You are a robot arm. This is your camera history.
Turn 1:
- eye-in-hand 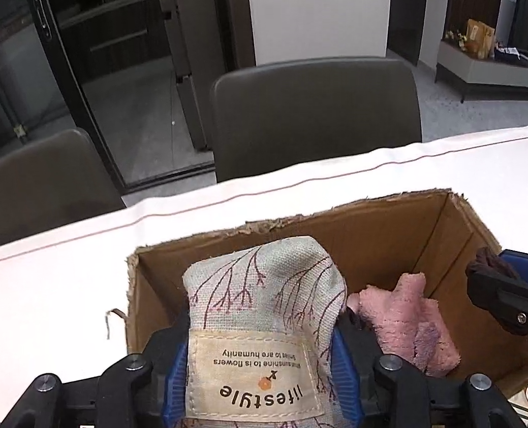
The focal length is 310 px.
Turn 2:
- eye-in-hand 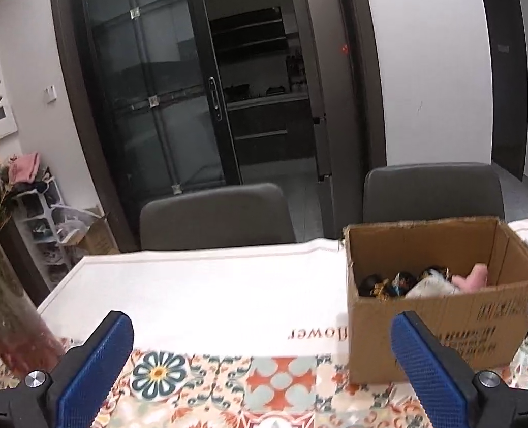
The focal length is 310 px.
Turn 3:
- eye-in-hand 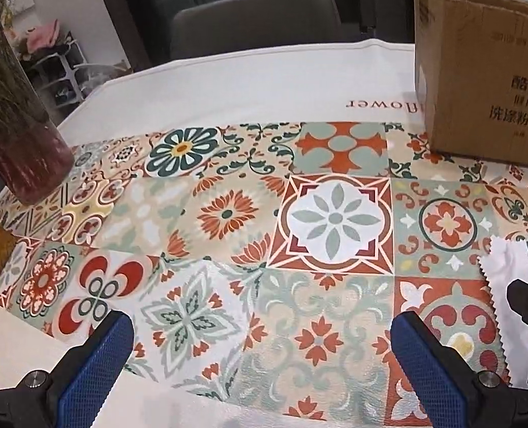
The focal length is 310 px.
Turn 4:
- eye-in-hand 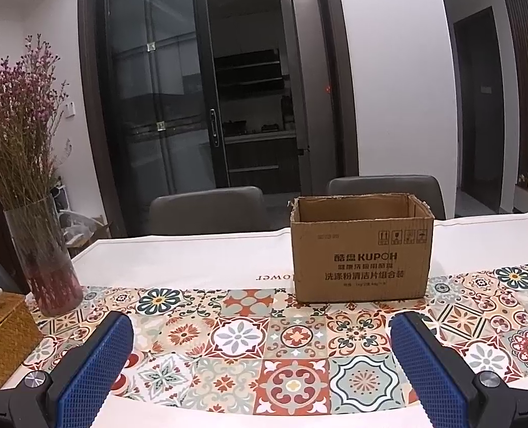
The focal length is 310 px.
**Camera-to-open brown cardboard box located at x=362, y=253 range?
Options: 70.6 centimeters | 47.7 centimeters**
47.7 centimeters

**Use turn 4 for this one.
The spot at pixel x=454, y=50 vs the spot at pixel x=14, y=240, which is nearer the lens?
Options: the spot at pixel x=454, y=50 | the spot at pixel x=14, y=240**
the spot at pixel x=14, y=240

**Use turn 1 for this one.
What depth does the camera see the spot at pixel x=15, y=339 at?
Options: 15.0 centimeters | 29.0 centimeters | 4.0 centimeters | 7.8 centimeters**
29.0 centimeters

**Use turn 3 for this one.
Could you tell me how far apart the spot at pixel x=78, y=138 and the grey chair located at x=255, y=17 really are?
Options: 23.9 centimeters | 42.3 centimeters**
42.3 centimeters

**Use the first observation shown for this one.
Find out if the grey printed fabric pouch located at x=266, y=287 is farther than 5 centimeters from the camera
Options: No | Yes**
Yes

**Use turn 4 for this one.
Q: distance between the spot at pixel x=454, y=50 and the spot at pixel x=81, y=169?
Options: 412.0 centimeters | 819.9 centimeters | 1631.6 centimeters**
412.0 centimeters

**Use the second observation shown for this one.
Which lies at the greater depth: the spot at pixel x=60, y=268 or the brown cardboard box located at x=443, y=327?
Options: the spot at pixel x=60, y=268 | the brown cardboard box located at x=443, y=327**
the spot at pixel x=60, y=268

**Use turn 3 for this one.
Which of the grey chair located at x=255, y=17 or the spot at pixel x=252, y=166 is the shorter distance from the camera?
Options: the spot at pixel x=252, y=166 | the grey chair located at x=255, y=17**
the spot at pixel x=252, y=166

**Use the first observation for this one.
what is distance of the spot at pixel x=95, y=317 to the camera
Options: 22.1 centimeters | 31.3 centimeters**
31.3 centimeters

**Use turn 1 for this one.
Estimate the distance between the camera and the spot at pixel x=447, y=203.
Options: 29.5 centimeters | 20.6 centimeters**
20.6 centimeters

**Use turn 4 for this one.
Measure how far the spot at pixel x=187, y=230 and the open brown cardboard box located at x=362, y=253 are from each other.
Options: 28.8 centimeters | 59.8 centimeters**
59.8 centimeters

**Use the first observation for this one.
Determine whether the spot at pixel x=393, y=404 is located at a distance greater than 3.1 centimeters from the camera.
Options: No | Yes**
Yes

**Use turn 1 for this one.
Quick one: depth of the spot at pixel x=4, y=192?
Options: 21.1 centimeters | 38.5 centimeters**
38.5 centimeters

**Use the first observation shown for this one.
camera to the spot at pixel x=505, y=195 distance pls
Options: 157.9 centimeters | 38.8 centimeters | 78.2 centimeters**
38.8 centimeters

